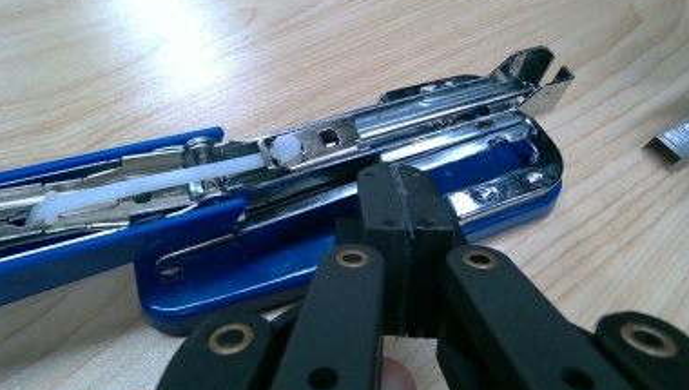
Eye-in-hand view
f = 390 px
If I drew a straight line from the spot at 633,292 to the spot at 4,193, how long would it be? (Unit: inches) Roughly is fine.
about 7 inches
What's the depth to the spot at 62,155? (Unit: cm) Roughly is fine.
about 13 centimetres
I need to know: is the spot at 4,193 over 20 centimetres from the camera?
no
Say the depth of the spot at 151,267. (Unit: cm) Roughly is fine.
about 10 centimetres
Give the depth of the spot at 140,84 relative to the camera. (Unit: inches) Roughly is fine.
about 6 inches
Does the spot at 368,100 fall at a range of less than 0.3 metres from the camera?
yes
